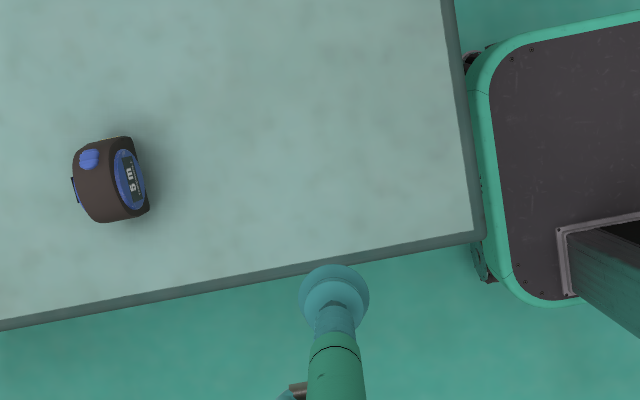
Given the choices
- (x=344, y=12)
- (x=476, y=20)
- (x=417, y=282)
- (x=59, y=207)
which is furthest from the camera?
(x=417, y=282)

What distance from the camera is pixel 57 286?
479 millimetres

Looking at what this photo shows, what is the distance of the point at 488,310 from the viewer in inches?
49.62

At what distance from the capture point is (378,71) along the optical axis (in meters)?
0.443

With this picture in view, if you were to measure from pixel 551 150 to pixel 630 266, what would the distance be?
0.271 metres

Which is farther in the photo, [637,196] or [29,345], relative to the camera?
[29,345]

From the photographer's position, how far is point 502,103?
3.007ft

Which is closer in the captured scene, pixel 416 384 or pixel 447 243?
pixel 447 243

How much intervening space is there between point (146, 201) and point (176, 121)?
0.259ft

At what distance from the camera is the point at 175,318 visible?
1.269 metres

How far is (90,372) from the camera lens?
129.6 centimetres

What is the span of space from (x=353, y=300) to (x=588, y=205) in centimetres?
89.2

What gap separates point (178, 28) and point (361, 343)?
3.337ft

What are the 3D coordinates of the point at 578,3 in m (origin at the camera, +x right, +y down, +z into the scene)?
(0.594, -0.452, 1.133)

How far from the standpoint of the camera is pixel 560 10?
1136 mm

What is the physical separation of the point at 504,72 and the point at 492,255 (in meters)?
0.364

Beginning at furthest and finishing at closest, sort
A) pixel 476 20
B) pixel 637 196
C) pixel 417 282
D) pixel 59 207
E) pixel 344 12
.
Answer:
1. pixel 417 282
2. pixel 476 20
3. pixel 637 196
4. pixel 59 207
5. pixel 344 12

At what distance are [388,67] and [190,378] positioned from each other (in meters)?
1.113

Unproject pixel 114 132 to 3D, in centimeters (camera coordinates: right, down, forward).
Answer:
(-18.9, -6.2, 45.4)

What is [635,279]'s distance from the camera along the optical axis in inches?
29.00

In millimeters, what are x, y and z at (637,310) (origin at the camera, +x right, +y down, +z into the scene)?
(480, 167, 745)

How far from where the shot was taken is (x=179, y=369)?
4.241 ft

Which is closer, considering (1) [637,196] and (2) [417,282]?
(1) [637,196]
